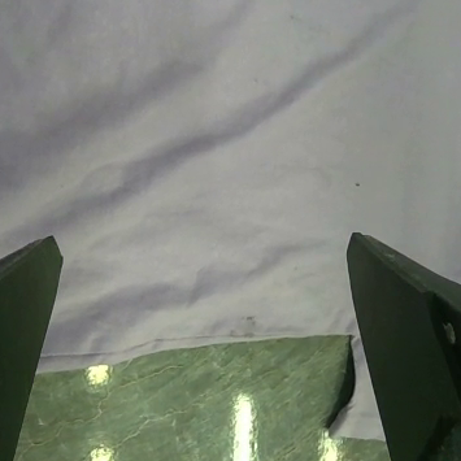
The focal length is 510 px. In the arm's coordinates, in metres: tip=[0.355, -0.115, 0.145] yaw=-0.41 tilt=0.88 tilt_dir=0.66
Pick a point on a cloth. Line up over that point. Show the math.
Cloth: at (195, 77)
Going straight down, the gripper lands at: (75, 189)
Error right in the picture: about 0.070 m
Error up in the picture: about 0.059 m
Picture right, in the arm's axes = (cos(yaw), sin(yaw)) = (cos(-0.41), sin(-0.41)) = (0.917, -0.399)
Picture up, in the arm's axes = (-sin(yaw), cos(yaw)) = (0.399, 0.917)
Move = error right * picture right + error up * picture up = 0.070 * (0.917, -0.399) + 0.059 * (0.399, 0.917) = (0.088, 0.026) m
New position = tip + move = (0.355, -0.115) + (0.088, 0.026) = (0.443, -0.089) m
Length of the move = sqrt(0.088^2 + 0.026^2) = 0.092 m
Lined up to begin with (within 0.02 m)? 0.092 >= 0.02, so no
